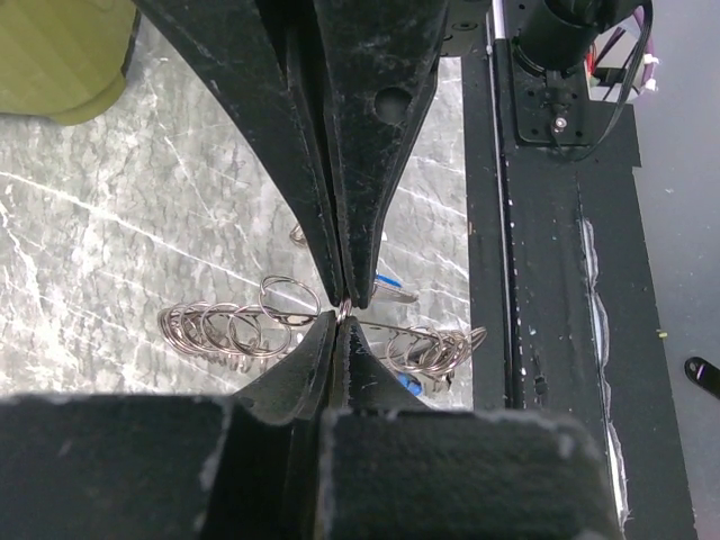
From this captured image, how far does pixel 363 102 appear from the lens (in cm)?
8.2

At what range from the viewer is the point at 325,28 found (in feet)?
0.222

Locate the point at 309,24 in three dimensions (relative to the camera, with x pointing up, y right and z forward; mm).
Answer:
(43, -8, 75)

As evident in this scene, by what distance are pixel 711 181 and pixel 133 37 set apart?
0.548 meters

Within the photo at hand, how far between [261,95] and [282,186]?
0.025 metres

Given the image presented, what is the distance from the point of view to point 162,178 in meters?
0.373

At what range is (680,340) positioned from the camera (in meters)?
0.349

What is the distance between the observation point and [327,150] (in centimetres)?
9.9

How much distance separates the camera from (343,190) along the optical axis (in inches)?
4.01

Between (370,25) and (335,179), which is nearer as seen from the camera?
(370,25)

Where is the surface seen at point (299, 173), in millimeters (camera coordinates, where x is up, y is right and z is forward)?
(23, -13, 101)

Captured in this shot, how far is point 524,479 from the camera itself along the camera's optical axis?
3.0 centimetres

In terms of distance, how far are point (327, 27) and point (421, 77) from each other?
0.018m

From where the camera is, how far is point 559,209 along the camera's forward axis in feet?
1.237

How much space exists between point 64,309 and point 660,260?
486 mm

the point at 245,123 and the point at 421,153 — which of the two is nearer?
the point at 245,123

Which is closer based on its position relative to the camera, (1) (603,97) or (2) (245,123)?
(2) (245,123)

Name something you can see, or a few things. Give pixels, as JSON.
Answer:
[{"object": "keyring", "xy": [231, 330]}]
